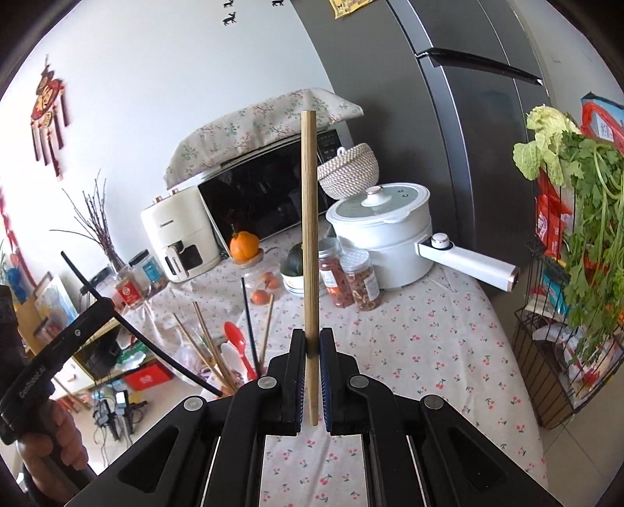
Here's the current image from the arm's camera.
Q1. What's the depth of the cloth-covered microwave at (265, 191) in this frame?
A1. 658 millimeters

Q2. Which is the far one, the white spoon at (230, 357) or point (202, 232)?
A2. Point (202, 232)

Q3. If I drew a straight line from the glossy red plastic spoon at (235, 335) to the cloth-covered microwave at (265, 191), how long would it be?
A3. 478 millimeters

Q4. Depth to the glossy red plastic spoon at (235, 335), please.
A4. 307 millimeters

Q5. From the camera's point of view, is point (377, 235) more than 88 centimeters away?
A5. No

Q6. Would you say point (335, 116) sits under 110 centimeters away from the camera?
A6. Yes

